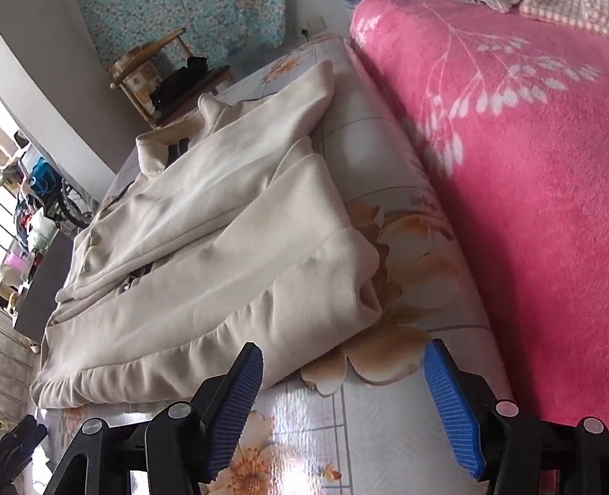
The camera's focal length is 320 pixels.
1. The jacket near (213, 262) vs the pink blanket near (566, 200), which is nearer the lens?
the pink blanket
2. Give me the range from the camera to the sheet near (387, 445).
approximately 4.5 in
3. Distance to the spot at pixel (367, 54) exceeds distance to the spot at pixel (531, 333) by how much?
approximately 11.8 in
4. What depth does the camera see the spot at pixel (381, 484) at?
approximately 4.1 in
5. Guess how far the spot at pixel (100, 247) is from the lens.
approximately 15.4 in
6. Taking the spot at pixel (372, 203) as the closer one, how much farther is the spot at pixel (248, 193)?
approximately 2.1 in
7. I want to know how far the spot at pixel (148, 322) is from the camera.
approximately 9.0 in
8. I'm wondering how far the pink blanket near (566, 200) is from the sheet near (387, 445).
approximately 5.9 in
